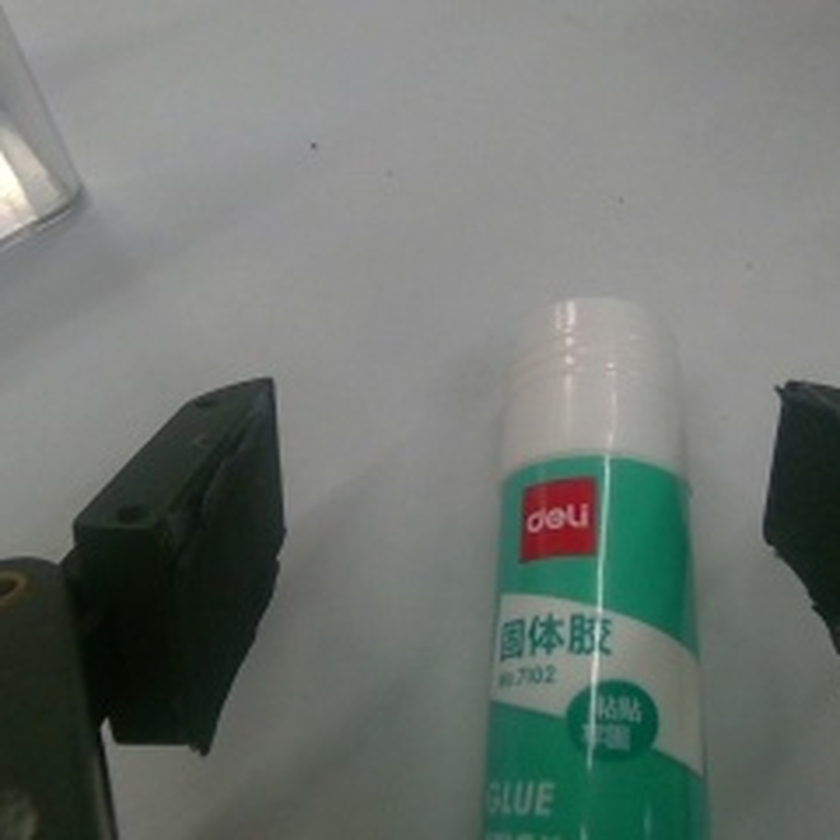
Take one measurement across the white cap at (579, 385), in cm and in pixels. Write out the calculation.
Actual span ≈ 2.3 cm
Opposite edges: (513, 384), (681, 387)
Span in pixels = √((681 − 513)² + (387 − 384)²) = 168 px
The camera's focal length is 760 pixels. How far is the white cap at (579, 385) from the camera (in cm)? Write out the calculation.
Depth = focal length × actual span ÷ span in pixels = 760 × 2.3 ÷ 168 = 10.4 cm
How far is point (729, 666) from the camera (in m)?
0.106
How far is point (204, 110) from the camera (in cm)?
16.1
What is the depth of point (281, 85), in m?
0.166
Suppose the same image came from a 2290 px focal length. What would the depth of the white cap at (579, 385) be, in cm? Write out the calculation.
Depth = focal length × actual span ÷ span in pixels = 2290 × 2.3 ÷ 168 = 31.4 cm
